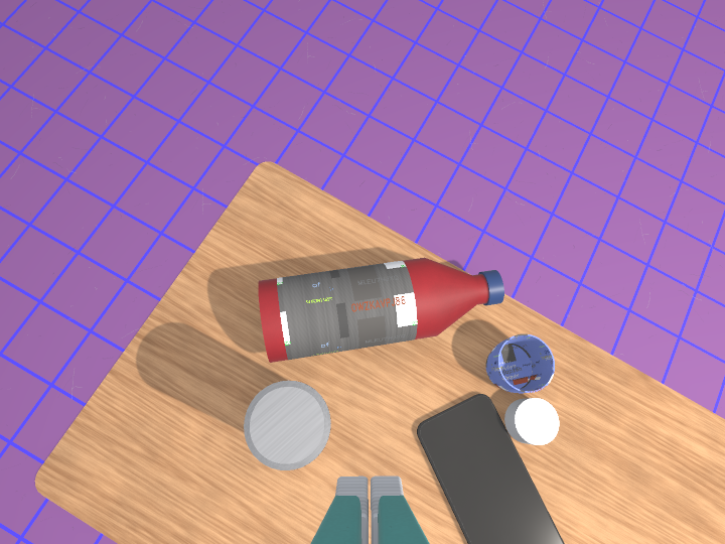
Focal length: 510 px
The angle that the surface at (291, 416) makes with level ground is 0 deg.
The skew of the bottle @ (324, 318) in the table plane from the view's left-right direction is 10 deg.
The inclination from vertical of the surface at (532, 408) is 90 deg.
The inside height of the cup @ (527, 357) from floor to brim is 4 cm.
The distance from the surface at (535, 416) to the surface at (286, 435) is 23 cm.
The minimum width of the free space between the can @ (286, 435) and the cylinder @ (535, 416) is 16 cm.
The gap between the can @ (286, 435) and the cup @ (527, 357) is 14 cm.
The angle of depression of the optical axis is 74 deg.
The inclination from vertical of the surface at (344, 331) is 48 deg.
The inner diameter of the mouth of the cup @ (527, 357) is 5 cm.
